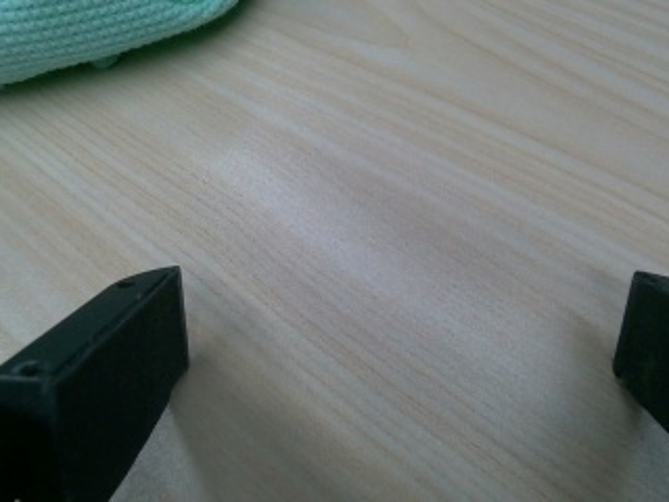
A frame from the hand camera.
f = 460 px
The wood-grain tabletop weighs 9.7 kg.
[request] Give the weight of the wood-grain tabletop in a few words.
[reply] 9.7 kg
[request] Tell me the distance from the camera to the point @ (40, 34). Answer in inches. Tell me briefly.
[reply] Looks like 4.9 in.
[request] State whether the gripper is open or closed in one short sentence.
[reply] The gripper is open.
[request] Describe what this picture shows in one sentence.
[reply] Two black gripper fingers are spread over a light wood-grain surface, with part of a mint-green textured item at the top left.
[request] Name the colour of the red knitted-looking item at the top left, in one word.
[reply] Green
